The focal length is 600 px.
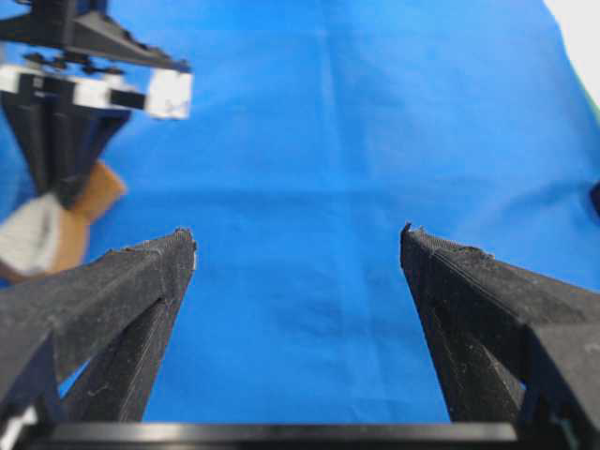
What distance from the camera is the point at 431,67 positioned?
0.519 m

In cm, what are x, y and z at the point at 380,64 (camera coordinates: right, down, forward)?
(7.9, -13.6, 51.7)

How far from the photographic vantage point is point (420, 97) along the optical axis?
19.53 inches

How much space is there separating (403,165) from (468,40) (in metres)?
0.171

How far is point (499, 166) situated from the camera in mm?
457

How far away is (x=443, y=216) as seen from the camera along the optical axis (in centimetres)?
42.7

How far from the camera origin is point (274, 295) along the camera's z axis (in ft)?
1.263

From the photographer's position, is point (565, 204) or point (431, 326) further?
point (565, 204)

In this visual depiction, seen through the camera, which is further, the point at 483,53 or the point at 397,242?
the point at 483,53

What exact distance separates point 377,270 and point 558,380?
0.312 m

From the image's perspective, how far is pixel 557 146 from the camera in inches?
18.60

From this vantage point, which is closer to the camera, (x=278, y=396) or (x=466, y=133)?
(x=278, y=396)

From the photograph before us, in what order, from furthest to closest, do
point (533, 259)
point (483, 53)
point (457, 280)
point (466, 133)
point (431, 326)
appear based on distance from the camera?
point (483, 53) → point (466, 133) → point (533, 259) → point (431, 326) → point (457, 280)

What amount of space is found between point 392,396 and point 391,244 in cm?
10.6

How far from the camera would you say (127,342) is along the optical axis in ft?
0.446

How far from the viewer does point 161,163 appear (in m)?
0.443

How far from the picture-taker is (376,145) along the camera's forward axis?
46.2 centimetres

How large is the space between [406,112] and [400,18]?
4.95 inches

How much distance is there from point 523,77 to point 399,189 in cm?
17.8

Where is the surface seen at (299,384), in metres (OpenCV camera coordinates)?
(0.006, 0.097, 0.353)

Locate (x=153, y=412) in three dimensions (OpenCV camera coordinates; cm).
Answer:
(-7.8, 11.0, 34.2)

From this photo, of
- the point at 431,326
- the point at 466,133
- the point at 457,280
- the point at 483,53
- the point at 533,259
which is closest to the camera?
the point at 457,280
